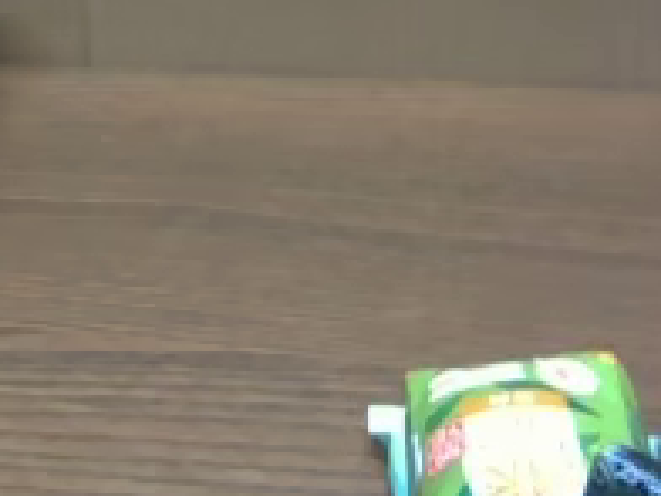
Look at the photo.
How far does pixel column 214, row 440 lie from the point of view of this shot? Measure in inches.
I'd estimate 14.9 inches.
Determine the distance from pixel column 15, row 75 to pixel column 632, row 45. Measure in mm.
roughly 338 millimetres
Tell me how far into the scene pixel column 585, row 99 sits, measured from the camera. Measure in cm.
I'd say 62.0 centimetres.
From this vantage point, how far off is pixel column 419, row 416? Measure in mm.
About 303 millimetres.
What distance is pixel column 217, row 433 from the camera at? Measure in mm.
Maybe 382 millimetres.
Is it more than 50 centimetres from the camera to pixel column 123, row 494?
No.
